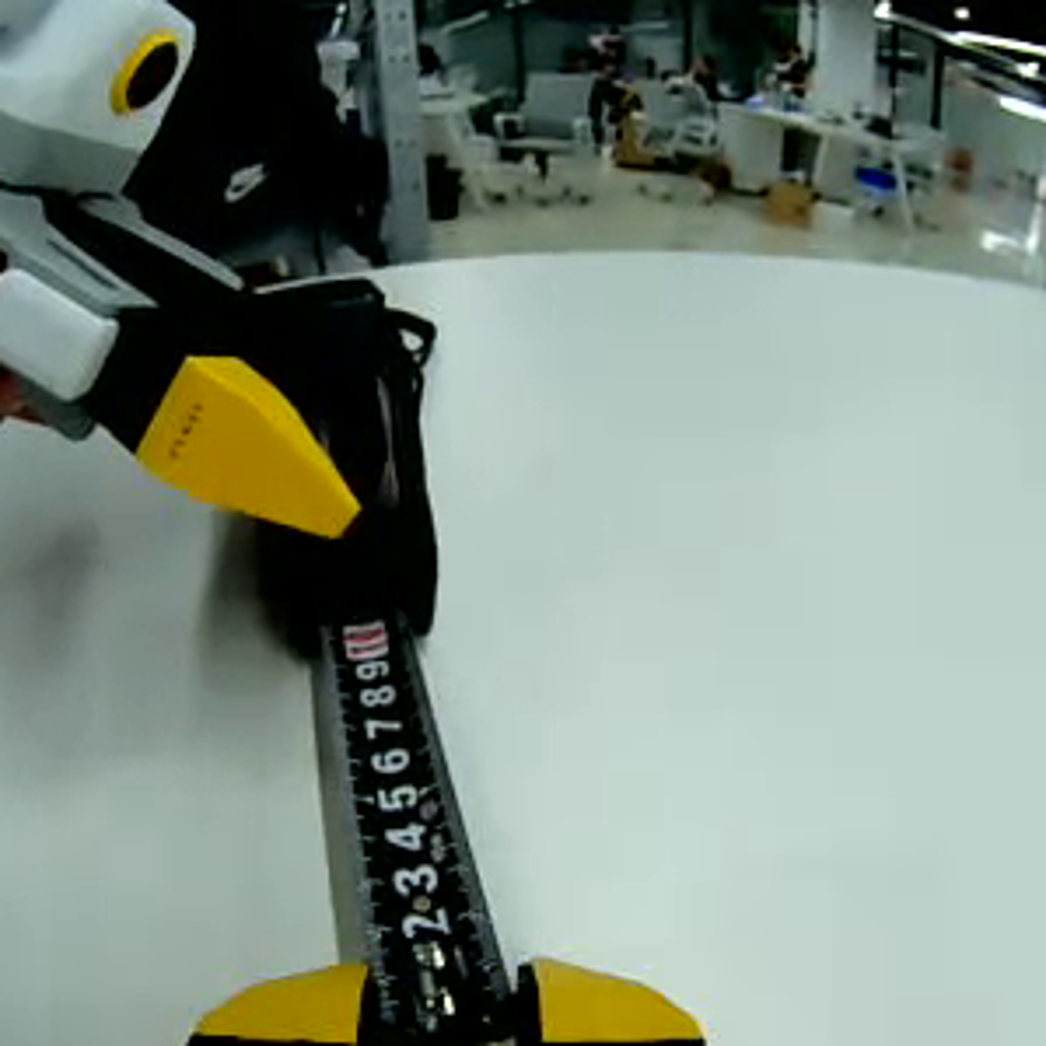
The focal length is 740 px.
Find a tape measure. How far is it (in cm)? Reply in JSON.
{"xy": [428, 932], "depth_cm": 11.5}
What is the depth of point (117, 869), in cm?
15.4
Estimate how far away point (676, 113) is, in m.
4.19
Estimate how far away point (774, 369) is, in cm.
35.2
